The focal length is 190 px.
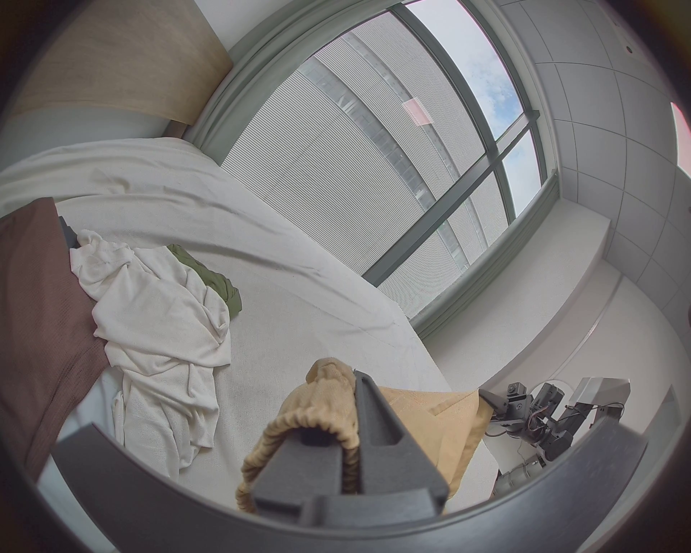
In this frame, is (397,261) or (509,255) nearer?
(397,261)

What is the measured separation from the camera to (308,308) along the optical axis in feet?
1.654

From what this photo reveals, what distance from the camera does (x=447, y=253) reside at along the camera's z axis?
154.8cm

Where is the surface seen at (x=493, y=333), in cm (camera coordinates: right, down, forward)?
(147.4, 57.0, 149.1)

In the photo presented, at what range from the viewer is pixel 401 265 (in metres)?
1.481

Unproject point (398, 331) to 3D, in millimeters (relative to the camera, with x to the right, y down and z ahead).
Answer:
(303, 309, 1009)

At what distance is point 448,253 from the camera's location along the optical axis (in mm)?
1549

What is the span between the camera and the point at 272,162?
935 millimetres

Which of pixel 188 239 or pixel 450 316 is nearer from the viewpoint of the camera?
pixel 188 239

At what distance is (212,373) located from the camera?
0.197 metres

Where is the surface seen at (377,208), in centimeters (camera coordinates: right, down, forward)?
(23.2, -49.0, 128.3)

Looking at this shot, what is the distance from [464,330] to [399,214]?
138.6 cm

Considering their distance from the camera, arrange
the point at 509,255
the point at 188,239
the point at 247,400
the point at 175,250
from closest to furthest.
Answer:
the point at 247,400
the point at 175,250
the point at 188,239
the point at 509,255

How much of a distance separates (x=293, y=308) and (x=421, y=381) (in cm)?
63.2

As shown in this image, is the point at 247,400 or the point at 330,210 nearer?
the point at 247,400

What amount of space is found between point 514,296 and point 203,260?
2357 mm

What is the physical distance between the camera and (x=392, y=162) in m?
1.130

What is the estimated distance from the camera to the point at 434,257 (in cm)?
152.5

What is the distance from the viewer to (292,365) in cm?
32.0

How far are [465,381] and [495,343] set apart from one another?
1.562ft

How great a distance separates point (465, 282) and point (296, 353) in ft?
5.889

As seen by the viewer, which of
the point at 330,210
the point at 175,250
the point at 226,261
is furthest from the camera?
the point at 330,210

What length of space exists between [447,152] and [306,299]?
1.513 metres
